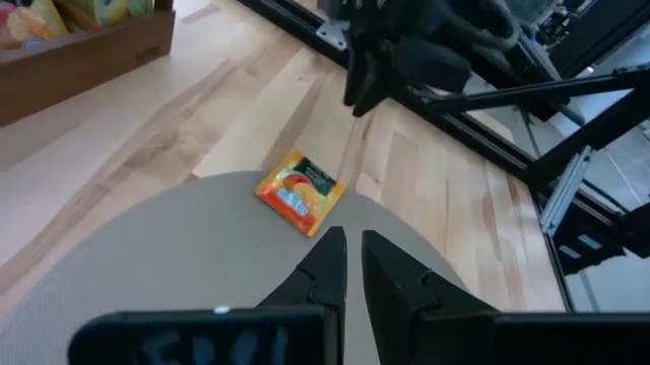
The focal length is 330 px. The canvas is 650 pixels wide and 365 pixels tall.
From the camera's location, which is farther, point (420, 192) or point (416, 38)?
point (420, 192)

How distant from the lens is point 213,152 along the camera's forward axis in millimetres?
299

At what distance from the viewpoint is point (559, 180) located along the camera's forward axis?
0.536m

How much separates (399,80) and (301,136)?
0.121 metres

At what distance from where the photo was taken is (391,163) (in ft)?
1.378

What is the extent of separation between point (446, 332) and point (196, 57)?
398 millimetres

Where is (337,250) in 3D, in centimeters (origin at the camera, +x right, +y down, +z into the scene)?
(0.3, 1.8, 8.8)

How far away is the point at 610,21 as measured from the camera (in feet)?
9.495

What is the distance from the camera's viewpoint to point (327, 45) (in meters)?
0.504

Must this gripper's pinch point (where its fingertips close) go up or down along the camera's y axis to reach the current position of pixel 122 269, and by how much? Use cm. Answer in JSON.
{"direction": "down", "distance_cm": 3.4}

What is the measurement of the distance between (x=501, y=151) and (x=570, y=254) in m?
0.247

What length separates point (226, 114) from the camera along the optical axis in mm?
337

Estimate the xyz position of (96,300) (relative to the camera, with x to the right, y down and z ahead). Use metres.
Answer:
(-0.135, 0.068, 0.191)

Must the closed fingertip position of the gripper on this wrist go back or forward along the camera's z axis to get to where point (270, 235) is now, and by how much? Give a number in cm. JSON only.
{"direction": "forward", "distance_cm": 16.3}

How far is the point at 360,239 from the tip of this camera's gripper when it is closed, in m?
0.210

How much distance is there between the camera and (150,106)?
29.7 cm

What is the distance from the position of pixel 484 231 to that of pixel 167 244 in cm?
37.1

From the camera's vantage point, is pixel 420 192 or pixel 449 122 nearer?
pixel 420 192

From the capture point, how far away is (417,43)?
0.263 m

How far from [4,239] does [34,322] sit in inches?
2.15

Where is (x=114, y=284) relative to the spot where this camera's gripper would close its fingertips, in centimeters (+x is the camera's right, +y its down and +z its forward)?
(-14.1, 4.2, 9.0)

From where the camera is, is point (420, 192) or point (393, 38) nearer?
point (393, 38)

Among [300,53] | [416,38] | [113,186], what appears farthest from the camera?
[300,53]

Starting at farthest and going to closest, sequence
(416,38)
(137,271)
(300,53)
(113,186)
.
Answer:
(300,53) > (416,38) > (113,186) > (137,271)

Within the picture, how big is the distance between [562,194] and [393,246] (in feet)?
1.763

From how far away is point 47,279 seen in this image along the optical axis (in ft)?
0.612

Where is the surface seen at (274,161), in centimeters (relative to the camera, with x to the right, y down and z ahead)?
(-5.3, -2.3, 32.8)
